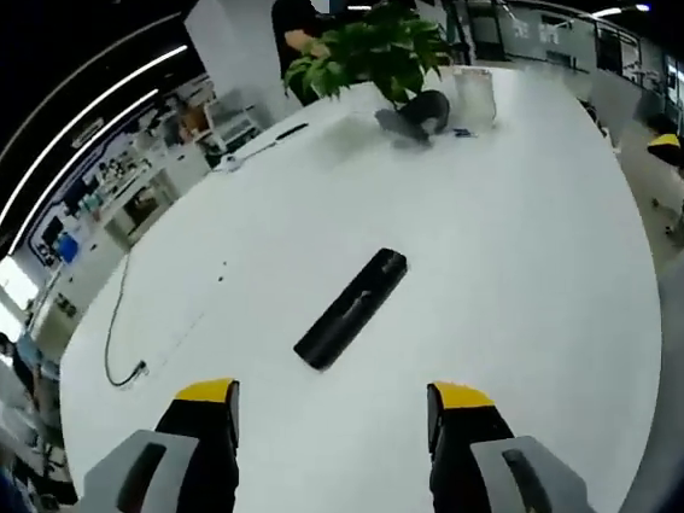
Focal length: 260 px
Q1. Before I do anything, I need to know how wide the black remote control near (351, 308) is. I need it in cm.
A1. Approx. 3.9 cm

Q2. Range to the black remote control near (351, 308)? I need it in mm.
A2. Approx. 251 mm

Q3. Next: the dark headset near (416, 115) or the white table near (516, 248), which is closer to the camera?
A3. The white table

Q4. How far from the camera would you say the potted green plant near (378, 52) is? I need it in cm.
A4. Approx. 37.6 cm

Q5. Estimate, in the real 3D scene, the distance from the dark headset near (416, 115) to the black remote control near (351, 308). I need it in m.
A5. Approx. 0.447 m

